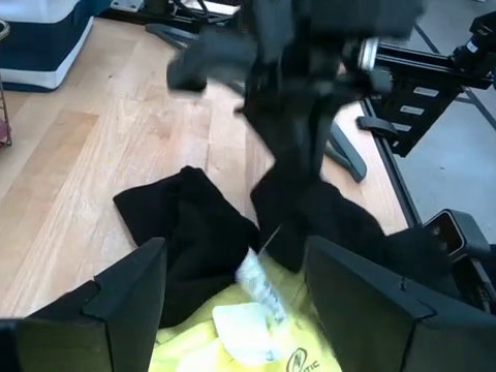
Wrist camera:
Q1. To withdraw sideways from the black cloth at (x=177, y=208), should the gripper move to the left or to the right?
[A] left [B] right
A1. [B] right

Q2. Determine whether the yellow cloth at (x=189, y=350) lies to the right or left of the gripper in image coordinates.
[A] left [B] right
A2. [A] left

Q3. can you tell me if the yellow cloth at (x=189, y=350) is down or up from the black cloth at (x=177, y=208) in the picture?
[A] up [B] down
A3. [B] down

